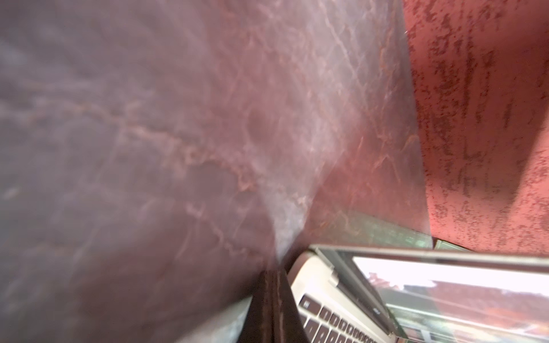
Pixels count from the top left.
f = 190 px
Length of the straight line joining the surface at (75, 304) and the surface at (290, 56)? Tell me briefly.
I get 109 mm.
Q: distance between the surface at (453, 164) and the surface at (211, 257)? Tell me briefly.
346 mm or so.
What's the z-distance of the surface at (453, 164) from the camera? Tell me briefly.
Roughly 274 mm.
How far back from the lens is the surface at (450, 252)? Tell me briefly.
The camera is 75 mm from the surface at (450, 252).
